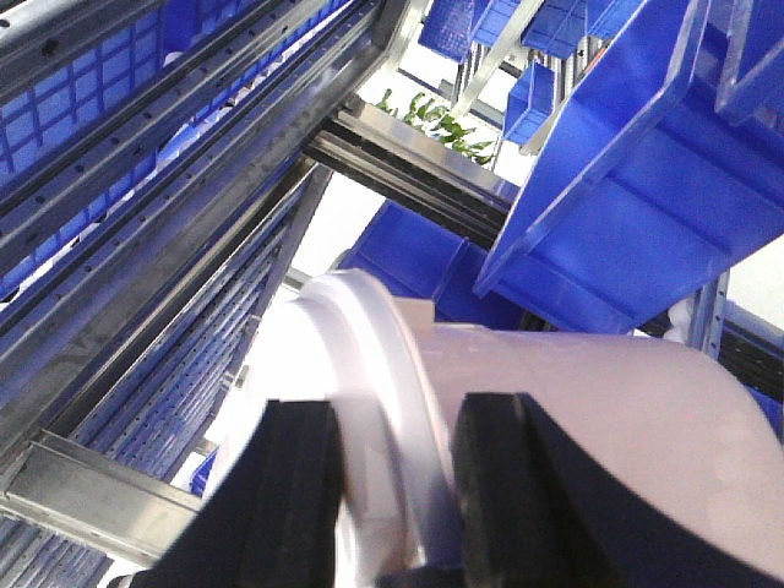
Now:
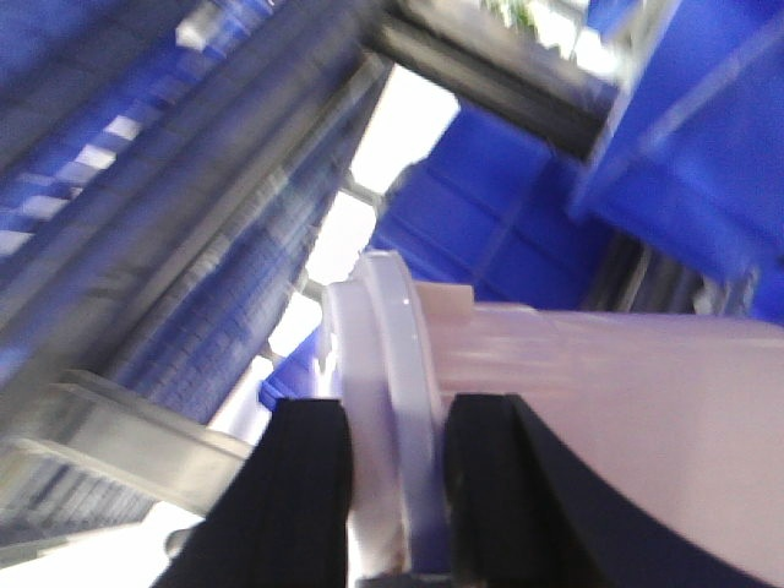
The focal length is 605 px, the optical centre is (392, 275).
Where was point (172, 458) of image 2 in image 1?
[127, 509]
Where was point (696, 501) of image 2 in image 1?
hidden
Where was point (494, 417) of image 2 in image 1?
on the gripper
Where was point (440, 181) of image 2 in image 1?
[371, 266]
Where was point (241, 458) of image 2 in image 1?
[191, 507]
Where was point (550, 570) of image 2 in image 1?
on the gripper
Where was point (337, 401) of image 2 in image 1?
on the gripper
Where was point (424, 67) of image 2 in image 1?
[356, 170]
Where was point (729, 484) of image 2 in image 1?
hidden
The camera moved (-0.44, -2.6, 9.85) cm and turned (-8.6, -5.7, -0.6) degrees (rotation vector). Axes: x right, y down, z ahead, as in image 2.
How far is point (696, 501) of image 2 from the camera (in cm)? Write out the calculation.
Match in image 1: hidden, so can't triangulate
Estimated depth ≈ 13.2 cm
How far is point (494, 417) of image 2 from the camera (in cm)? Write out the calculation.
Match in image 1: it moves with the camera, so can't triangulate
Estimated depth ≈ 10.5 cm
